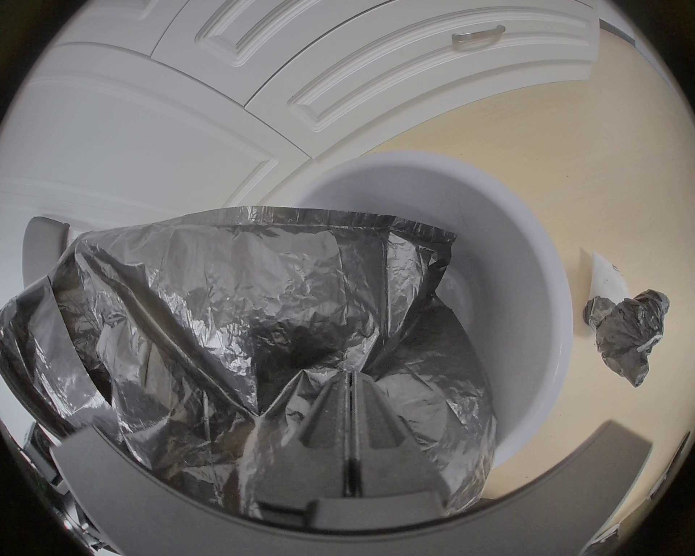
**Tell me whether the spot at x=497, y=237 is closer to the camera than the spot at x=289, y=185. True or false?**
true

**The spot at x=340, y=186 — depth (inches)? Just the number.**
5

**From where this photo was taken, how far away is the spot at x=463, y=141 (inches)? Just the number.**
11

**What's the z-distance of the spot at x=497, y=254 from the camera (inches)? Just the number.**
4

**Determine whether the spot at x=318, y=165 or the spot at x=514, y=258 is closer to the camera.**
spot at x=514, y=258

